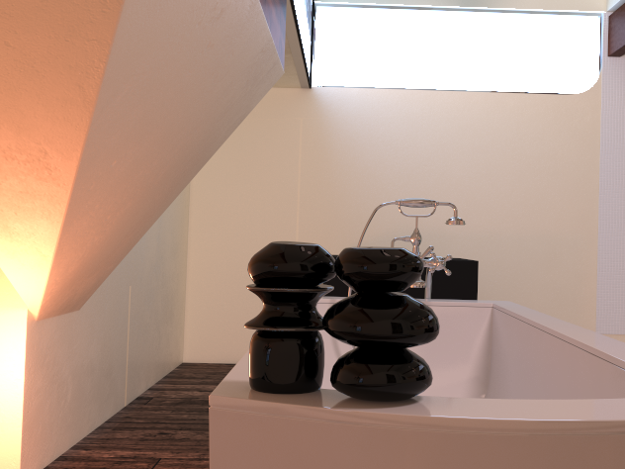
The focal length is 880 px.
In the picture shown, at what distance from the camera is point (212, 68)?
265cm

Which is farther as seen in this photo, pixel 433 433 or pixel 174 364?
pixel 174 364

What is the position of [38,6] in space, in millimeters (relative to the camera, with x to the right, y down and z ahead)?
(-545, -455, 1782)

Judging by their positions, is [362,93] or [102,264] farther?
[362,93]

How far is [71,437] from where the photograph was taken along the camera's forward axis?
3.63 m

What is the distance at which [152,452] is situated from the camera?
3560 mm

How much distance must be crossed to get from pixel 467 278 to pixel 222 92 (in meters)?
2.36

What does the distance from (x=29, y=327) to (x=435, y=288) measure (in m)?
2.46

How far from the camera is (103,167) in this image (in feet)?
8.06

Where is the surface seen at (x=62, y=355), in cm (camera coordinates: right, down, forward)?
(-96, 47, 346)

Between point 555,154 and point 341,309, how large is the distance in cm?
516

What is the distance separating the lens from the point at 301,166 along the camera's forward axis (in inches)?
238

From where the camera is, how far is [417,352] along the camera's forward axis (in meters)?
3.07

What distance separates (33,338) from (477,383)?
155 centimetres

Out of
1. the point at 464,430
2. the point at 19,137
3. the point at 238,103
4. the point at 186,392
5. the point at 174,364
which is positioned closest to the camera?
the point at 464,430

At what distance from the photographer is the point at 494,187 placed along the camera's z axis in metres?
6.00

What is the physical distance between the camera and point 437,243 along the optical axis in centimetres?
600

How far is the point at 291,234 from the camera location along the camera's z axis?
604cm

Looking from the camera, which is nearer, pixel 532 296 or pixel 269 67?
pixel 269 67

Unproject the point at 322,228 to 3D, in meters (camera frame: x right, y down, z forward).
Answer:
(0.07, -0.04, 6.03)

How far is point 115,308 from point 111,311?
70 mm

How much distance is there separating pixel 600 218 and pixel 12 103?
4747 millimetres

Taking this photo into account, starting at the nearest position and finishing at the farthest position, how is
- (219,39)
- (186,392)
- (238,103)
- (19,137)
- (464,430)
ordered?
(464,430) → (19,137) → (219,39) → (238,103) → (186,392)
